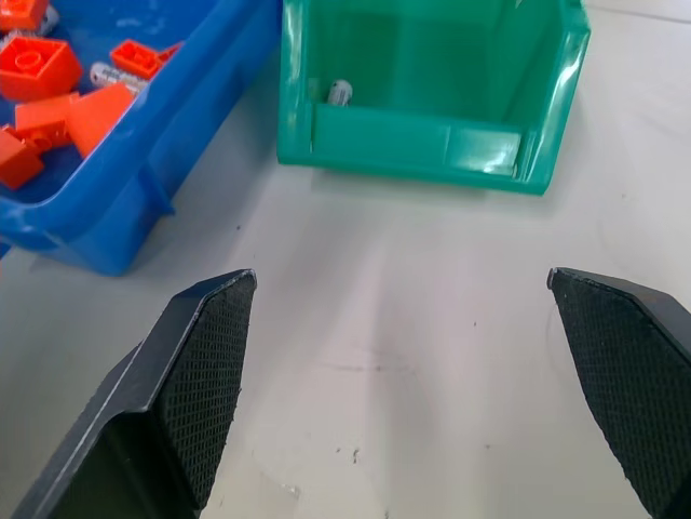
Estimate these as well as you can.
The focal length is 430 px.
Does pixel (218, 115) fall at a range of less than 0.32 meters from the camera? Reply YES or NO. YES
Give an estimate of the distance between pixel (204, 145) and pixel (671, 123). 0.251 meters
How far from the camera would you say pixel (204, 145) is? 0.215 meters
